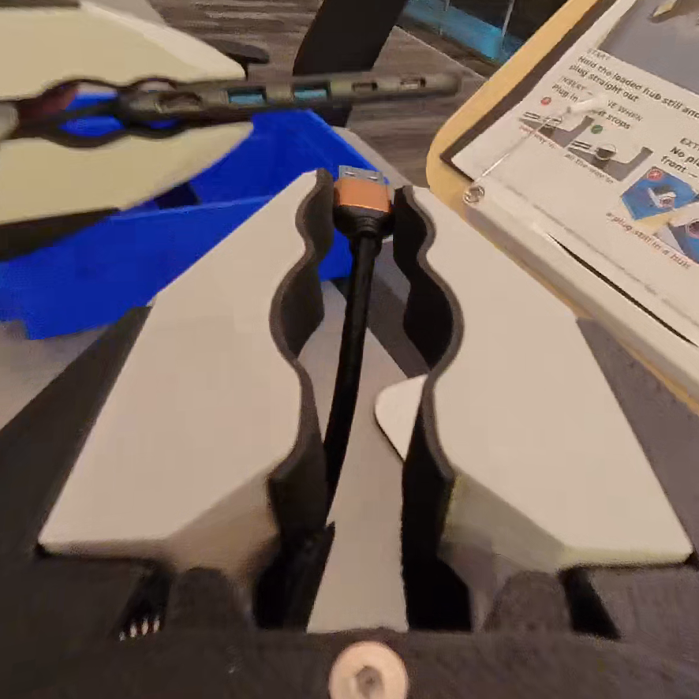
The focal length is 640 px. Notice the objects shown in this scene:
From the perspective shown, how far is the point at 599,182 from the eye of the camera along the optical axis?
0.33 metres

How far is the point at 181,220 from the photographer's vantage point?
1.415 ft

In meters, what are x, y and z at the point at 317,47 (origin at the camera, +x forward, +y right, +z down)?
(1.358, -0.072, -0.697)

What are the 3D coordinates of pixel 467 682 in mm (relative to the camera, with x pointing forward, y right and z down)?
(55, 9, 25)

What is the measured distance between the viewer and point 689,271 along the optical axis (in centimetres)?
28.6

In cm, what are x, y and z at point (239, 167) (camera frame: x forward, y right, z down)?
(64.2, -11.4, -19.5)

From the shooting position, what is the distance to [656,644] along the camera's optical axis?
60mm

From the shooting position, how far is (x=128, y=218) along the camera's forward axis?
1.343ft

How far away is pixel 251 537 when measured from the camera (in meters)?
0.07

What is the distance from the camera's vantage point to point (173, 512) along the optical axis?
71 millimetres

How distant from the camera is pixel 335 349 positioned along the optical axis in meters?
0.50

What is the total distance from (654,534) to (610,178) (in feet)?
0.98

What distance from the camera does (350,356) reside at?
4.98 inches
